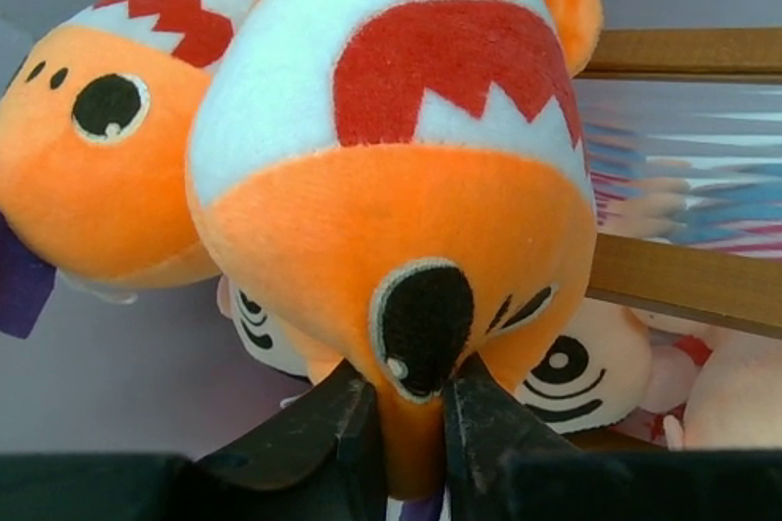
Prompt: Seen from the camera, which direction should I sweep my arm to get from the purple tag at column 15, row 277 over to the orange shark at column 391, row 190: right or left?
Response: right

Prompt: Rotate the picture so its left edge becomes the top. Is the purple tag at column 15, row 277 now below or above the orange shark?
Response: above

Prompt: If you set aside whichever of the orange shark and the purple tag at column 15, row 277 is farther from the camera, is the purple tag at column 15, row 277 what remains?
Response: no

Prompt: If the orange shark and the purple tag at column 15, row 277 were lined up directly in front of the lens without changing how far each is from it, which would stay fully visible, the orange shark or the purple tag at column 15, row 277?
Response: the orange shark

